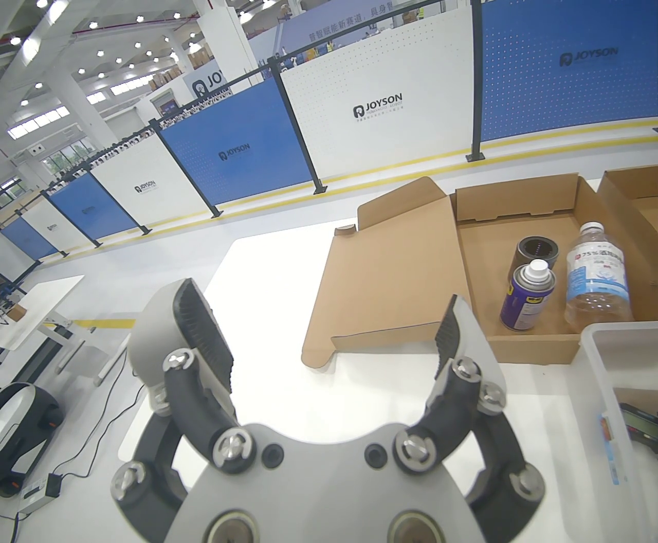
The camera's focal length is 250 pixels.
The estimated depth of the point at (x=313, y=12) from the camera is 2.21 m.
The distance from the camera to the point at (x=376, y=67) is 1.82 m.
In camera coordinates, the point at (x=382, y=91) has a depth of 1.94 m.
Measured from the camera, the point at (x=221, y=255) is 2.50 m away.
